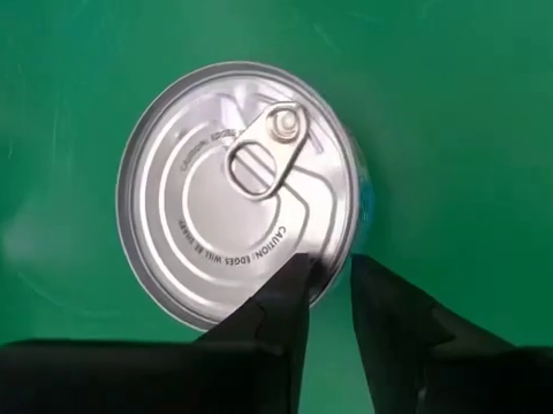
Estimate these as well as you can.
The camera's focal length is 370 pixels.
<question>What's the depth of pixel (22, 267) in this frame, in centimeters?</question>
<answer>Around 19.8 cm</answer>
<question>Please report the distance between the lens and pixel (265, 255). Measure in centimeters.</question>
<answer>Around 10.8 cm</answer>
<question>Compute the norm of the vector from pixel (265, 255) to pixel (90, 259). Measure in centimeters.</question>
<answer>Around 11.3 cm</answer>
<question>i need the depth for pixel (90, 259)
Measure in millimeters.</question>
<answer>Around 181 mm</answer>
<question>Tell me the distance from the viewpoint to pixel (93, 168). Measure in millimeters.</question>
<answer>Around 181 mm</answer>
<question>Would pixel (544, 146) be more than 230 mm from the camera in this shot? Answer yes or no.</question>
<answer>No</answer>
